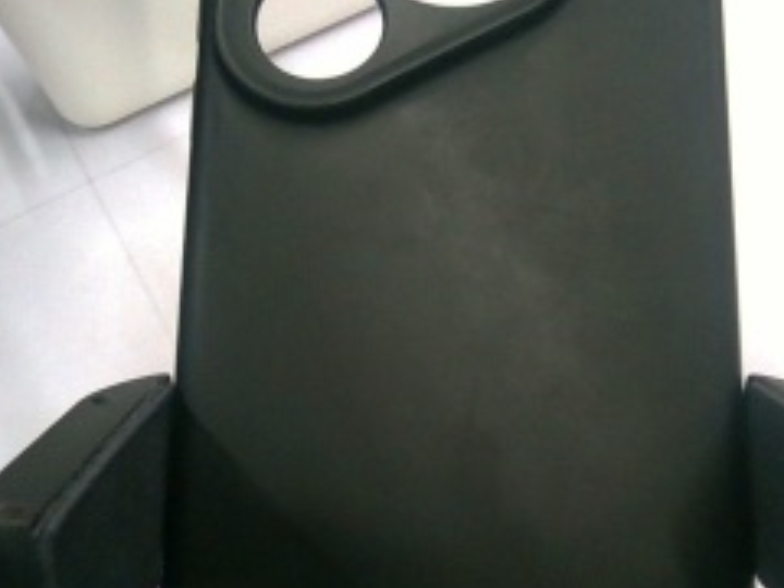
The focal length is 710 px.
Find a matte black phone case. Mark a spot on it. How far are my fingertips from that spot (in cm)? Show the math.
Where the fingertips would meet: at (443, 422), depth ~ 11.2 cm
Matte black phone case: at (458, 583), depth ~ 7.9 cm
Forward = object depth - fingertip depth = 7.9 - 11.2 = -3.3 cm
Right of the fingertips ~ -0.1 cm
Down from the fingertips ~ 1.6 cm
Straight-line distance = sqrt(forward**2 + right**2 + down**2) = sqrt((-3.3)**2 + (-0.1)**2 + 1.6**2) = 3.7 cm
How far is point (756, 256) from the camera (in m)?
0.242
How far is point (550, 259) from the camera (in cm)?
8.3
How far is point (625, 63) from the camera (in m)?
0.087
